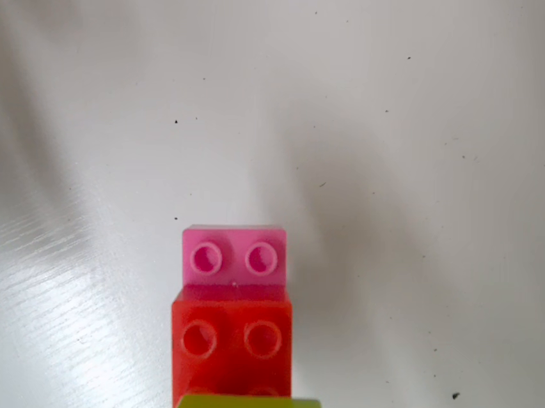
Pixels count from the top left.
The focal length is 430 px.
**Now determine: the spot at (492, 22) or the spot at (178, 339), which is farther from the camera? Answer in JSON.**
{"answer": "spot at (492, 22)"}

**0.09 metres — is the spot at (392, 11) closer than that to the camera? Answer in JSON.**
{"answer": false}

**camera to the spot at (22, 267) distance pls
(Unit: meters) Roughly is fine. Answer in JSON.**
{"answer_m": 0.21}

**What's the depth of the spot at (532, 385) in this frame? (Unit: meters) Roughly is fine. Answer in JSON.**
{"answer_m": 0.24}

